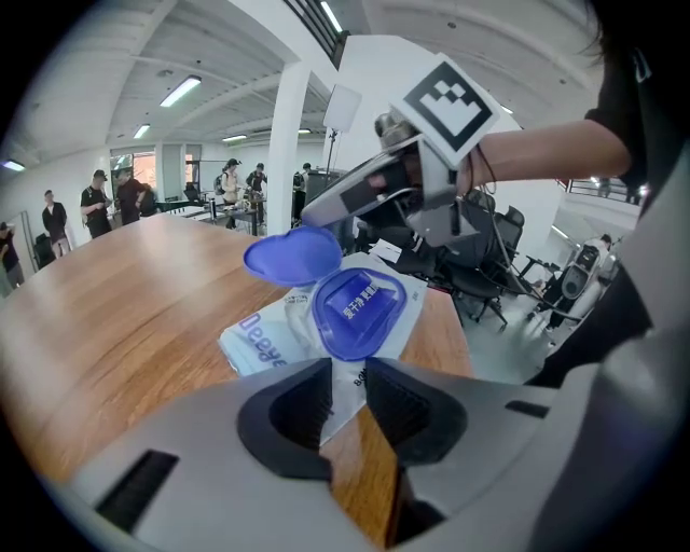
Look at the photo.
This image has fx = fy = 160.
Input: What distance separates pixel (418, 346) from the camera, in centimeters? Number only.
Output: 14.2
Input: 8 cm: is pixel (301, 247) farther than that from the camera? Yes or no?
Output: Yes
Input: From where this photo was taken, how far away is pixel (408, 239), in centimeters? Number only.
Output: 150.3
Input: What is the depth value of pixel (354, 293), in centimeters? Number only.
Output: 13.5
